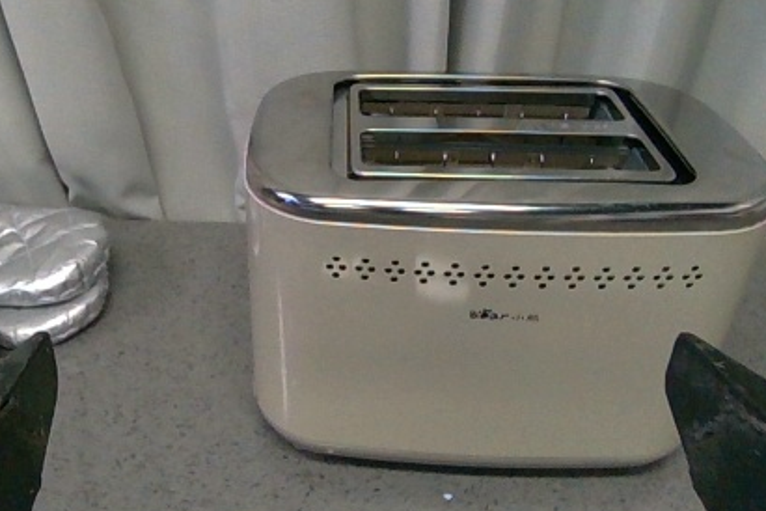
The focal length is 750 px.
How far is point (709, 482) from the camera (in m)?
0.091
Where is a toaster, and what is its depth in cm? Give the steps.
Location: (485, 252)
Edges: (250, 266), (746, 276)
Span in pixels = √((746 - 250)² + (276 - 266)²) = 496 px
Physical span ≈ 22.6 cm
Depth = focal length · physical span / span in pixels = 750 · 22.6 / 496 = 34.2 cm
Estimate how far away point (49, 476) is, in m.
0.411
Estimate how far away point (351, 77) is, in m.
0.430
